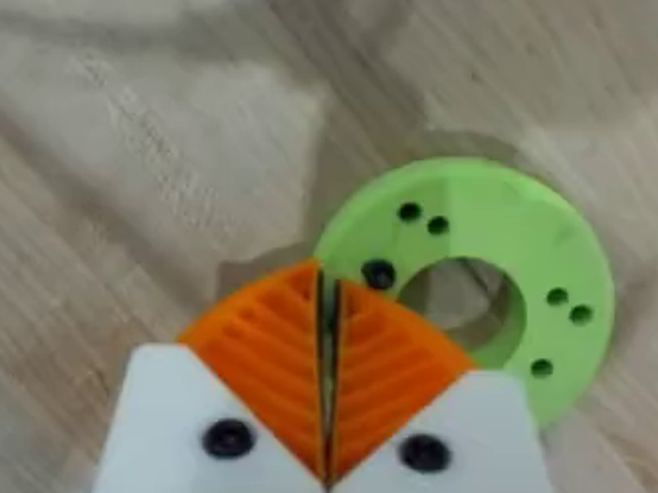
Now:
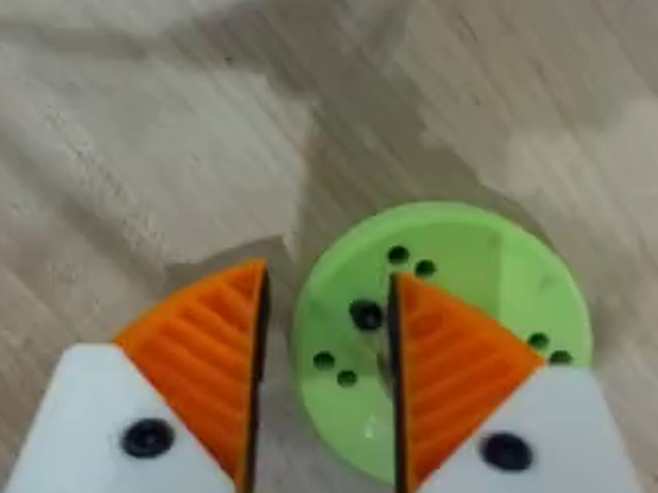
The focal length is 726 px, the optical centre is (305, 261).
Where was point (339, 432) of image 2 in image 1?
hidden
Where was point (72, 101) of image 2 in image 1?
[114, 54]
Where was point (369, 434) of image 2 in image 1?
hidden
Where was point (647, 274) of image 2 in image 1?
out of view
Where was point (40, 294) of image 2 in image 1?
[80, 253]
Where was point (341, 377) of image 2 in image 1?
hidden
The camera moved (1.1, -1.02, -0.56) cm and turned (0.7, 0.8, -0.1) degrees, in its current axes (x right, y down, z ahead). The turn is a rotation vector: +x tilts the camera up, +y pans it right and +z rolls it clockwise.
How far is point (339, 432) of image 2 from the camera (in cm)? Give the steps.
In image 1: hidden, so can't triangulate
Depth by eye ≈ 20.8 cm
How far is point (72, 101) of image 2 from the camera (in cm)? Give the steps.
In image 1: (114, 54)
Lens distortion: small
With the camera's turn undone = (114, 54) rotated by (-0.7, -0.8, 0.1) degrees = (104, 62)
Shift in y = 62 - 101 = -39 px
Pixels from centre = 62 - 261 = -199 px
Depth = (focal length × move down - pixels from centre × move ahead) / shift = (726 × (-1.02) - (-199) × (-0.56)) / (-39) = (-740.52 - 111.44) / (-39) = -851.96 / (-39) = 21.8 cm
